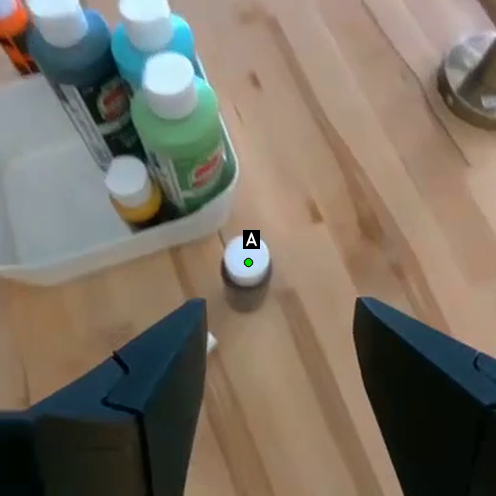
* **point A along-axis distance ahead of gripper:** 15 cm
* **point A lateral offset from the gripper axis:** left: 1 cm
